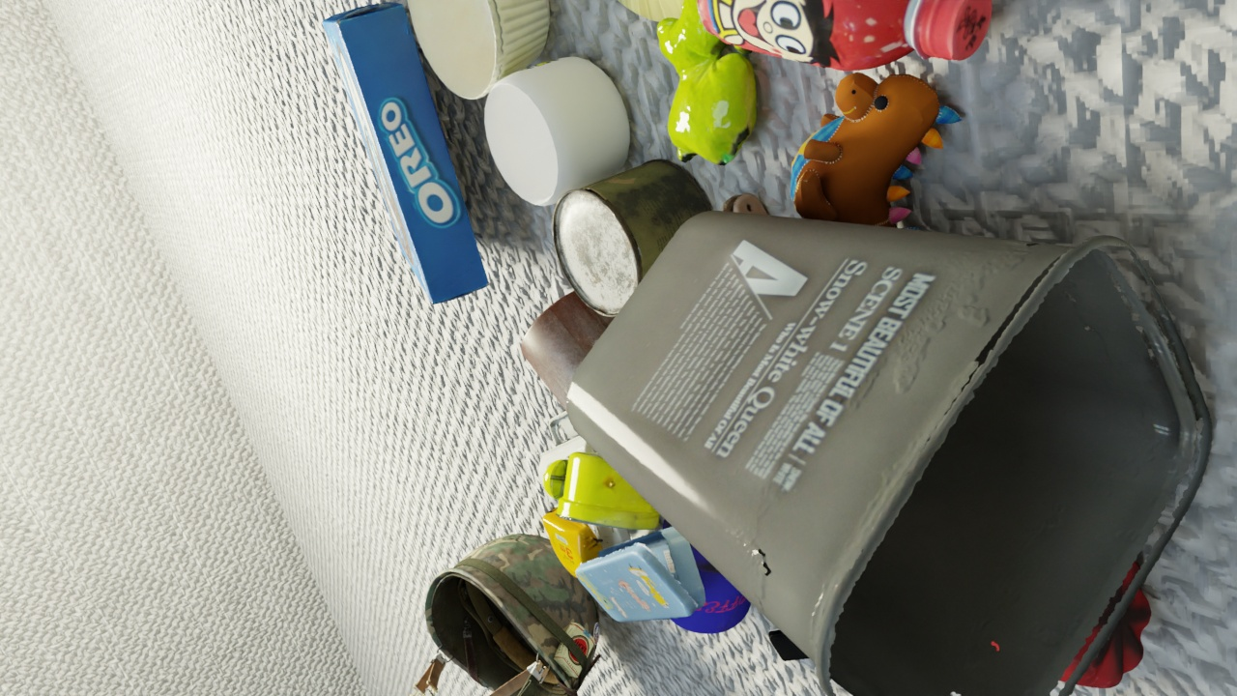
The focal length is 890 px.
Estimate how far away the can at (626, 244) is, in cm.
61.0
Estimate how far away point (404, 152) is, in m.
0.759
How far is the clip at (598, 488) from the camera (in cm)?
83.8
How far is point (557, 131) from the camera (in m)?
0.606
